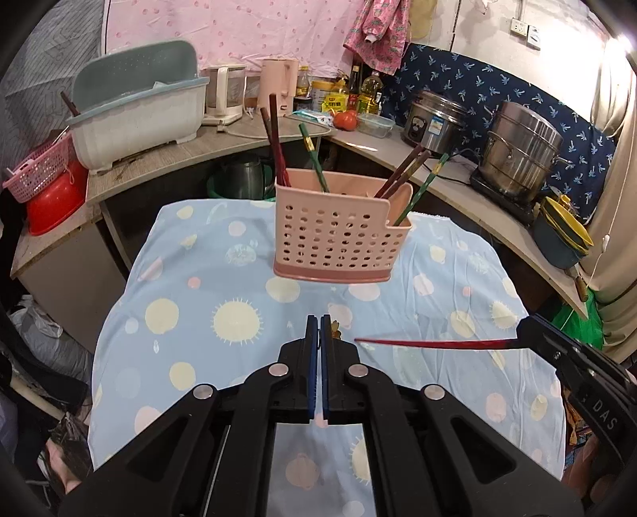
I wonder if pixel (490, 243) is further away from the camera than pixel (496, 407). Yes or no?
yes
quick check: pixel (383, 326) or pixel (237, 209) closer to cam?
pixel (383, 326)
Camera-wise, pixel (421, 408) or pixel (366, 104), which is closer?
pixel (421, 408)
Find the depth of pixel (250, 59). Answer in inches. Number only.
27.6
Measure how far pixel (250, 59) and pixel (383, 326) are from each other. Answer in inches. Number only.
40.4
